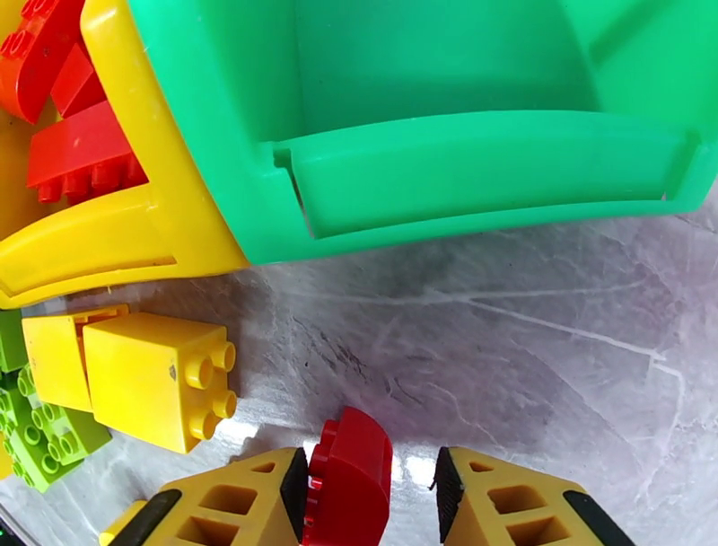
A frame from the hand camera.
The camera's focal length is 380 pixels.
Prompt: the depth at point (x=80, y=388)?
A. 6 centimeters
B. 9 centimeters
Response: B.

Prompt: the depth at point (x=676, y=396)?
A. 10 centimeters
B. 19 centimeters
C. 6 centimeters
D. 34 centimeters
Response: A.

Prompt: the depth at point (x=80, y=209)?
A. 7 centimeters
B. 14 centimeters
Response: A.

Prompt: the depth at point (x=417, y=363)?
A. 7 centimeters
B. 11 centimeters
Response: B.

